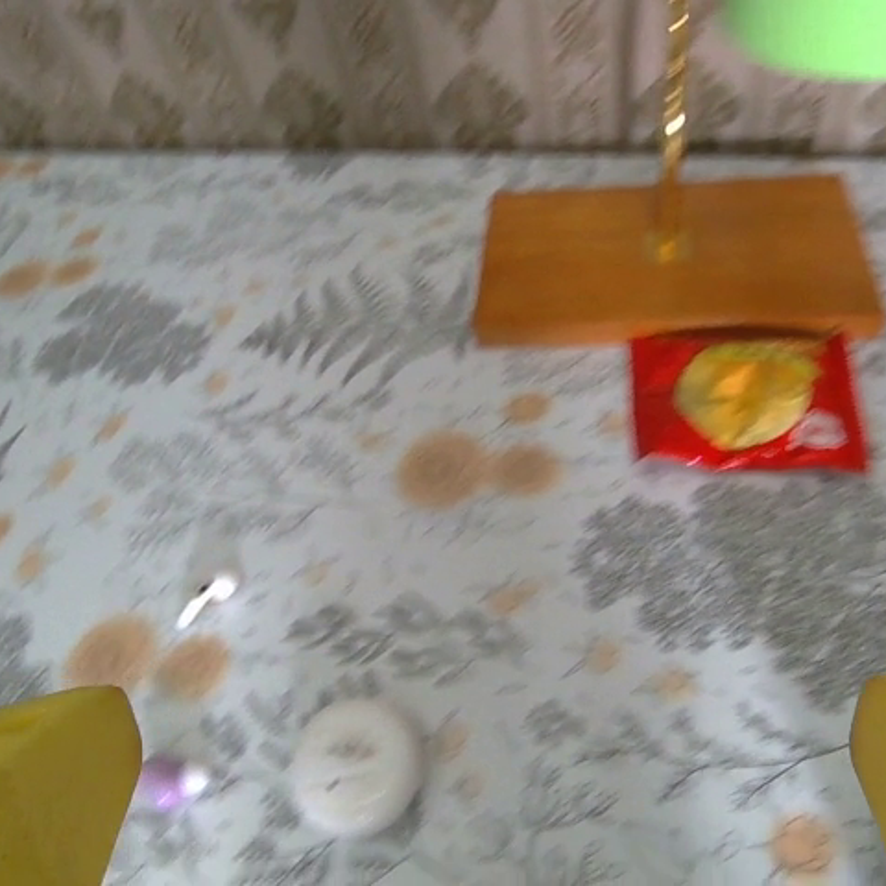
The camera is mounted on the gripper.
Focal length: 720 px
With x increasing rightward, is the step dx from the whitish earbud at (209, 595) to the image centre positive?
Yes.
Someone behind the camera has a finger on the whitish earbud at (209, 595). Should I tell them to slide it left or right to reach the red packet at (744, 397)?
Right.
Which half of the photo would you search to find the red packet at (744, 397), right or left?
Right.
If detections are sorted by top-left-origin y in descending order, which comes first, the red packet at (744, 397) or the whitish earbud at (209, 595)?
The whitish earbud.
